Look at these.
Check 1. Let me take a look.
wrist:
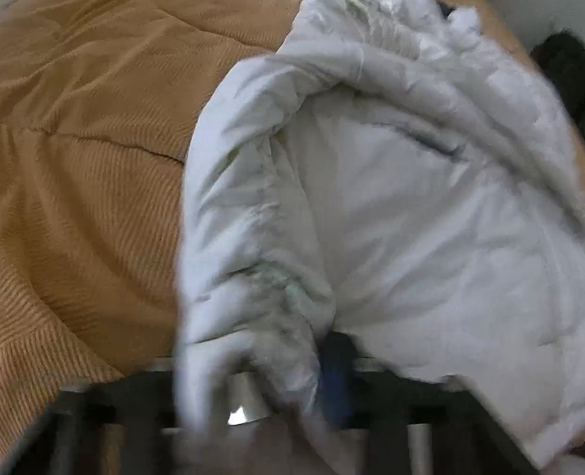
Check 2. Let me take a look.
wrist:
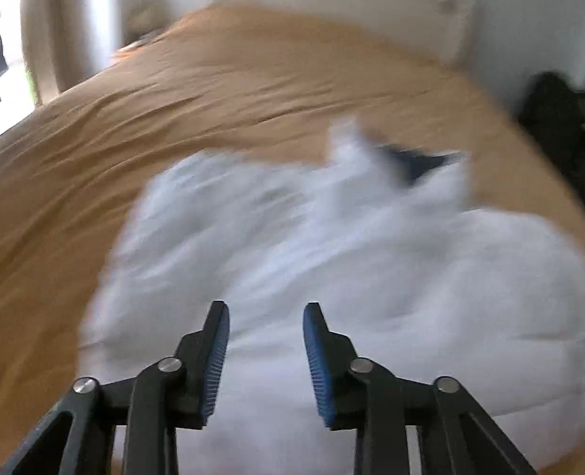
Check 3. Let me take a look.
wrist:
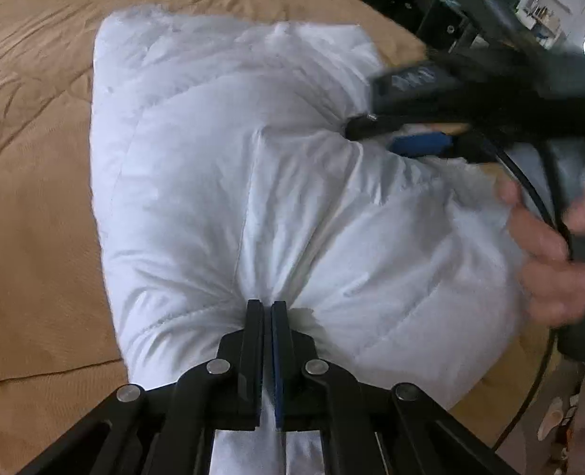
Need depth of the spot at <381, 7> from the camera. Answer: 1.070m
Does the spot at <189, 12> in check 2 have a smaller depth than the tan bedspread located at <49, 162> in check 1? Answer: no
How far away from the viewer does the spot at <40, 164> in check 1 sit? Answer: 0.107m
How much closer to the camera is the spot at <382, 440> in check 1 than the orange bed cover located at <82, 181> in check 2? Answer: 0.249m
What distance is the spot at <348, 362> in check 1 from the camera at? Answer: 0.080m
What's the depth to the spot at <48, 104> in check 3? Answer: 0.233m
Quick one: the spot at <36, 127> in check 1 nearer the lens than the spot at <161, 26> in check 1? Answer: yes
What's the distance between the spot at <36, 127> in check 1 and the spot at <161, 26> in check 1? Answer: 0.124m
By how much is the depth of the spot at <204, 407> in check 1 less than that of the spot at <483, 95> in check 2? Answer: 0.898m
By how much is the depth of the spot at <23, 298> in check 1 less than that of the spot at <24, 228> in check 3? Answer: 0.088m
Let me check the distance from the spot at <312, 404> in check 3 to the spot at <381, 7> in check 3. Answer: 1.614m
